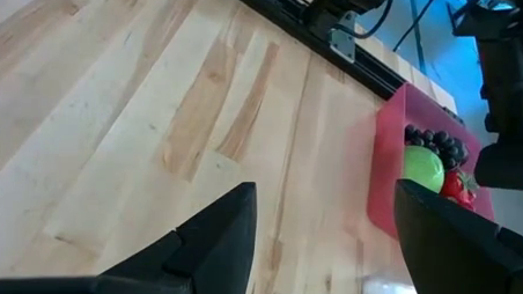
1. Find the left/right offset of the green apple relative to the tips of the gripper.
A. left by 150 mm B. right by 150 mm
B
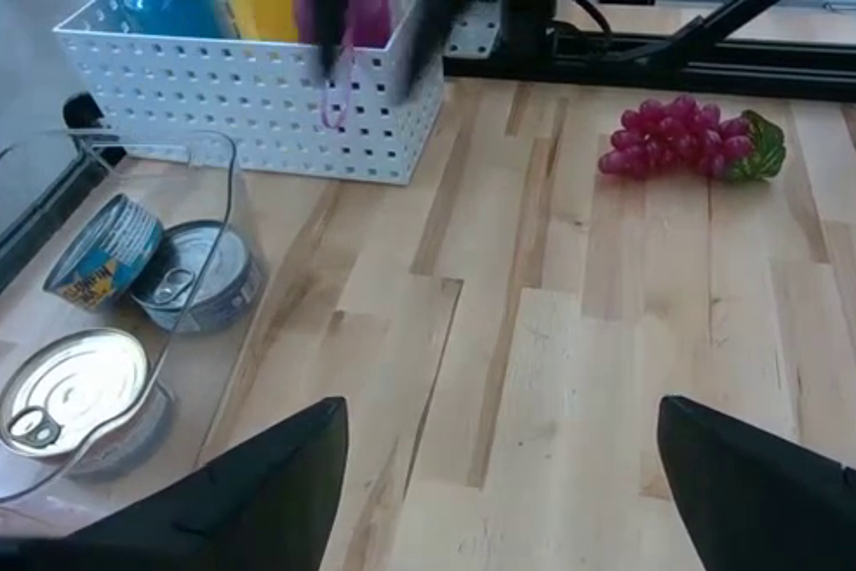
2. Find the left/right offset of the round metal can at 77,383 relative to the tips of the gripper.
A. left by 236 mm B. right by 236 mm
A
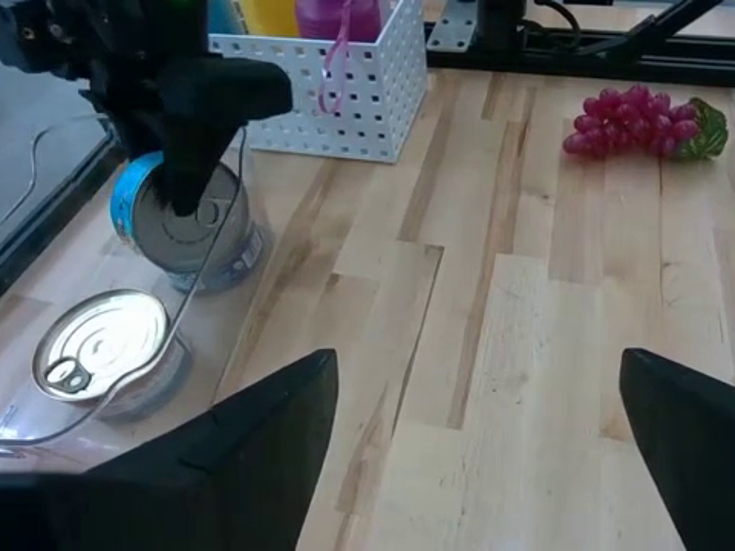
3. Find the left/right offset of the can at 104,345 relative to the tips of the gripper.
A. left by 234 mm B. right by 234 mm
A
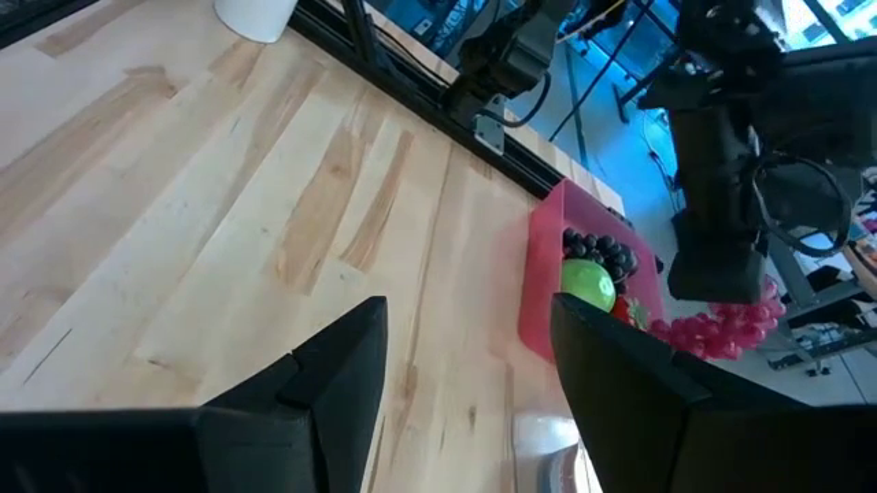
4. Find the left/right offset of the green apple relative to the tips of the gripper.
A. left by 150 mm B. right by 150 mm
B
